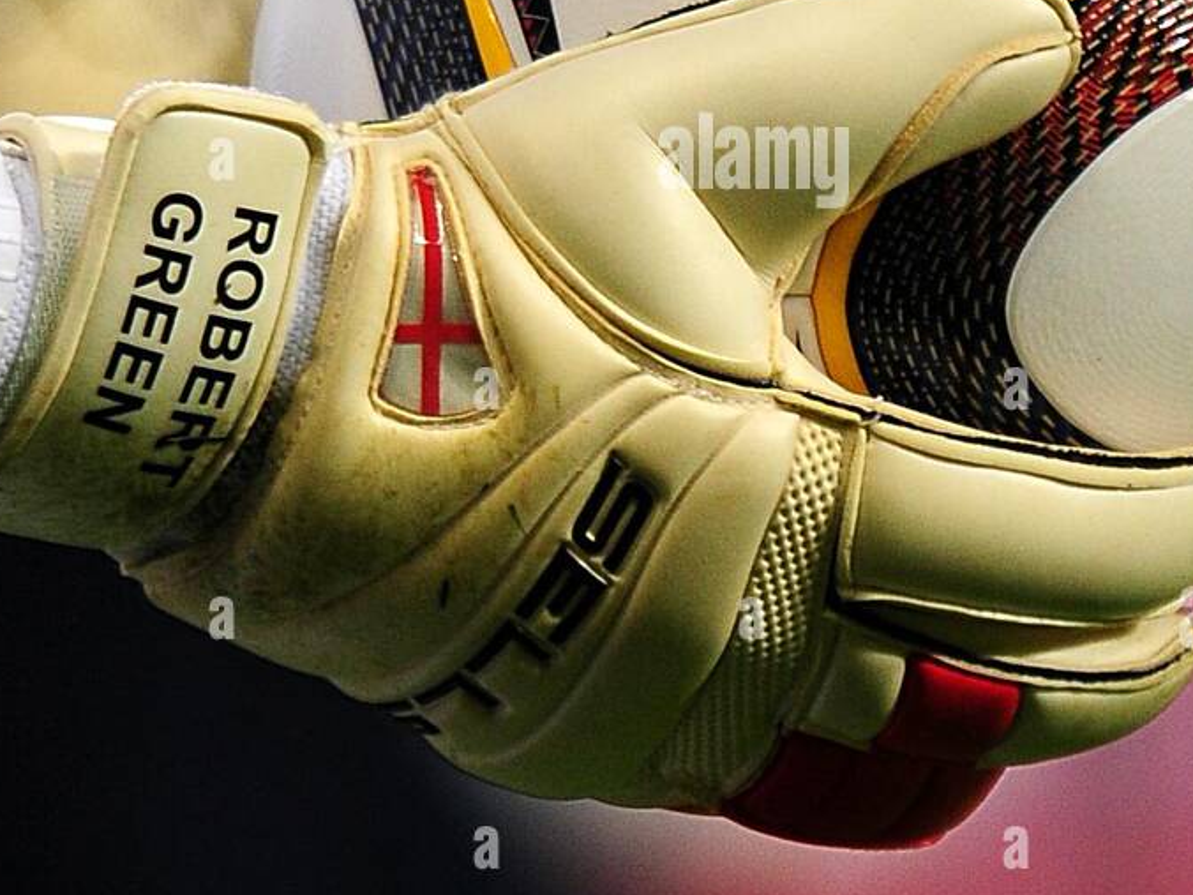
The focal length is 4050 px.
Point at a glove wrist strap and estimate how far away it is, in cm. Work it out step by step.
Pixel: (149, 315)
Edges: (57, 539), (240, 89)
Apparent span = √((240 − 57)² + (539 − 89)²) = 486 px
True span ≈ 8.2 cm
Distance = focal length × true span / apparent span = 4050 × 8.2 / 486 = 68.3 cm
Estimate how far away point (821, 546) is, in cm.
73.6
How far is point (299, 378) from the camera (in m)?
0.698
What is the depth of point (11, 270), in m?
0.673
